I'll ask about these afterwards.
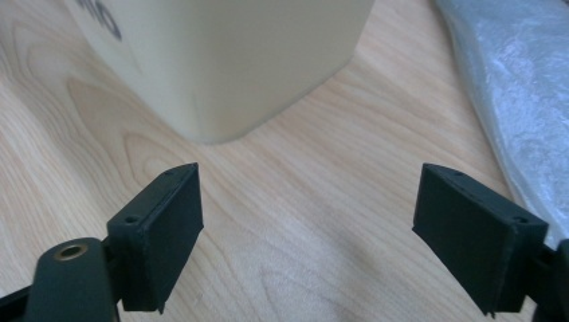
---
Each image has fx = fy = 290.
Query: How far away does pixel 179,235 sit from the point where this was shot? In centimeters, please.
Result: 7.7
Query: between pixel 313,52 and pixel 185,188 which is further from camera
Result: pixel 313,52
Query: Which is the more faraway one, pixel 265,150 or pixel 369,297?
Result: pixel 265,150
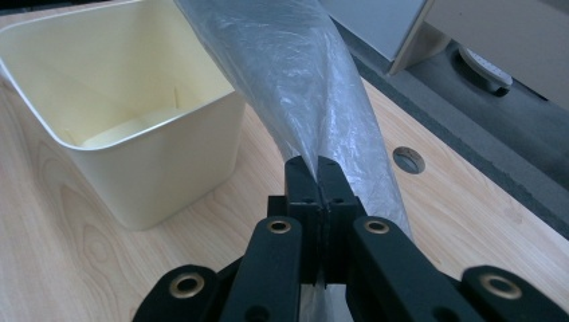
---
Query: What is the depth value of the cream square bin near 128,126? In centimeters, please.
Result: 36.8
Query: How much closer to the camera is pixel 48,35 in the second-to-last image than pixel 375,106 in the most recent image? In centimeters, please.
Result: 29.9
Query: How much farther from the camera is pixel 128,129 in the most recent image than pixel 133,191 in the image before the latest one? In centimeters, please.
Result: 23.2
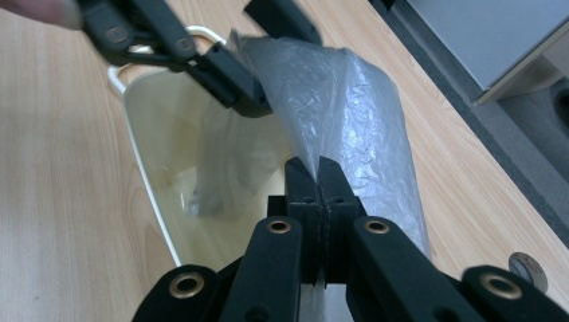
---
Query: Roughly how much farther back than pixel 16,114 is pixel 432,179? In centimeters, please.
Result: 7.6
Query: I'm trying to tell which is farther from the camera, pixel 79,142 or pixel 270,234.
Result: pixel 79,142
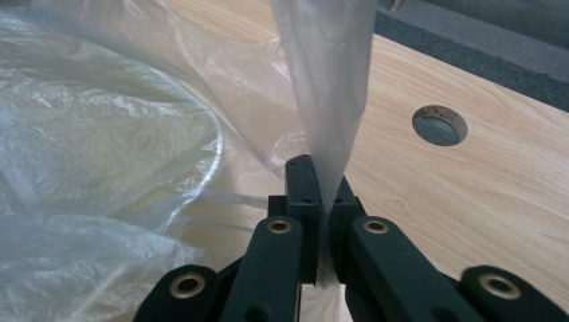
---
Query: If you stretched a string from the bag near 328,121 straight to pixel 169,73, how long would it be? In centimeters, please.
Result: 24.0
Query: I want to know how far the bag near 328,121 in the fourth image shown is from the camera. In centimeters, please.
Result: 9.7
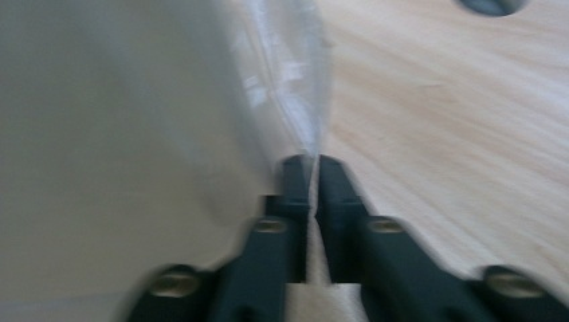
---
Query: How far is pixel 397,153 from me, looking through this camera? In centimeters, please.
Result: 16.4
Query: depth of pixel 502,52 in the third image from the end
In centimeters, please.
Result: 127.7
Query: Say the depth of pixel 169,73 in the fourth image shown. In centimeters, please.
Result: 28.6
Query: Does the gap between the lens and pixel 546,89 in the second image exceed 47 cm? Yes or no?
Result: Yes.
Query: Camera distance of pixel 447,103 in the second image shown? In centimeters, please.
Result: 154.8
